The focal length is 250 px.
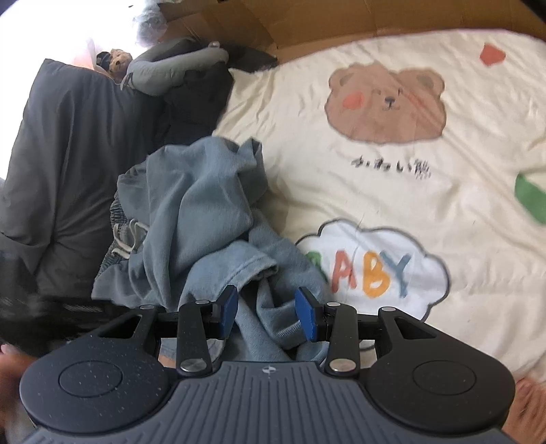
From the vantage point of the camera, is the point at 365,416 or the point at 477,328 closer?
the point at 365,416

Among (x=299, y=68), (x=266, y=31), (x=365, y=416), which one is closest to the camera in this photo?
(x=365, y=416)

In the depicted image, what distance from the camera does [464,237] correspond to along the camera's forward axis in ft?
0.637

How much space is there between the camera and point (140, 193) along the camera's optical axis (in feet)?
1.606

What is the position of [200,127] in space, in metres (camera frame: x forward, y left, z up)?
(0.481, 0.147, 0.216)

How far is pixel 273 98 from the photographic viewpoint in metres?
0.444

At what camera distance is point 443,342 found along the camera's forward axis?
0.058 metres

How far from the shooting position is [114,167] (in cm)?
54.3

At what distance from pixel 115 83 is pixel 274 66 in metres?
0.444

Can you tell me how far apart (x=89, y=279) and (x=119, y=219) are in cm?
18.9

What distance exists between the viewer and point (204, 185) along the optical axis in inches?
11.88

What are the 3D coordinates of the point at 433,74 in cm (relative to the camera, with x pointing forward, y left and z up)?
(27.3, -24.7, 24.1)

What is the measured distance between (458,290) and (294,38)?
674mm

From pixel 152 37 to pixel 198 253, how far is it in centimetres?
70.5

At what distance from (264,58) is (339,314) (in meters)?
0.659

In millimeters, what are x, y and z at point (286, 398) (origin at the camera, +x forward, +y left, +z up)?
(47, -3, -36)

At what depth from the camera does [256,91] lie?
1.541 feet

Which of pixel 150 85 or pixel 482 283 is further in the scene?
pixel 150 85

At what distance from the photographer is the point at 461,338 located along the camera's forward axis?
162 mm

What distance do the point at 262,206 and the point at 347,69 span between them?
0.961 ft

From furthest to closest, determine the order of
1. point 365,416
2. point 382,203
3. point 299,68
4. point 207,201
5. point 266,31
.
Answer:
point 266,31 > point 299,68 > point 207,201 > point 382,203 > point 365,416

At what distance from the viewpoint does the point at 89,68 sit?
0.476m

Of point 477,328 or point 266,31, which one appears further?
point 266,31
